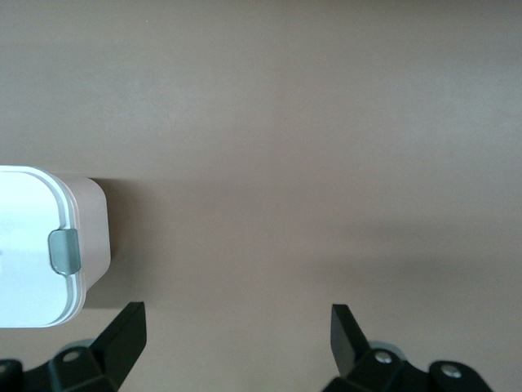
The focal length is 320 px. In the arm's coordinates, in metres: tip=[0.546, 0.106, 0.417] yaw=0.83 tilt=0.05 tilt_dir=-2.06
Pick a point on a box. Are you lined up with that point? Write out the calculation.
Box: pixel (32, 246)
Spot straight below the gripper: (265, 200)
Offset right in the image ≈ -0.315 m
Offset up in the image ≈ -0.037 m
Image right, in the arm's axes = (cos(yaw), sin(yaw)) = (cos(0.83), sin(0.83)) = (0.675, 0.738)
Image up, in the arm's axes = (-sin(yaw), cos(yaw)) = (-0.738, 0.675)
Move = offset right · image right + offset up · image up = -0.315 · (0.675, 0.738) + (-0.037) · (-0.738, 0.675) = (-0.185, -0.257) m
Goal = tip + move = (0.546, 0.106) + (-0.185, -0.257) = (0.361, -0.151) m
Distance to move = √((-0.185)² + (-0.257)²) = 0.317 m
Lined up (within 0.02 m)? 0.317 ≥ 0.02, so no
